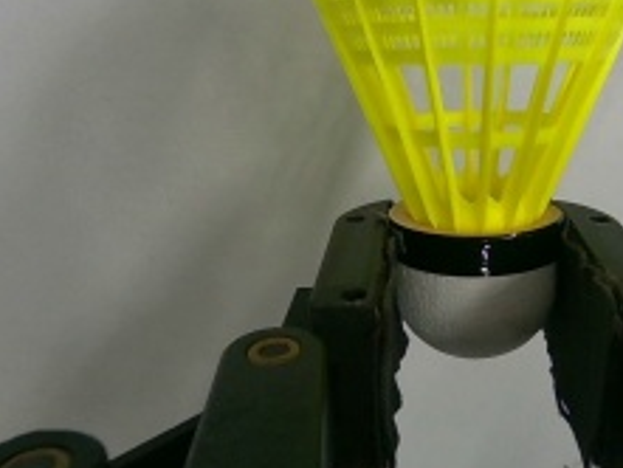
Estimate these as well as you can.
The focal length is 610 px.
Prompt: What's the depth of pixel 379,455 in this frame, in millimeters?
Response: Close to 76 mm.

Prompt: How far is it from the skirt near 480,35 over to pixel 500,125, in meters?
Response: Around 0.011 m, point to point.

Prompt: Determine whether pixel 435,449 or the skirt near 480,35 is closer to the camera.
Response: The skirt near 480,35 is the nearer one.

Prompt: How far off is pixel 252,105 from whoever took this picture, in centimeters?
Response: Depth: 14.8 cm.

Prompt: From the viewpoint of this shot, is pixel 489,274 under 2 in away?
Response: nope

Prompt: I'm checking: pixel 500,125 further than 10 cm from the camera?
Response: nope

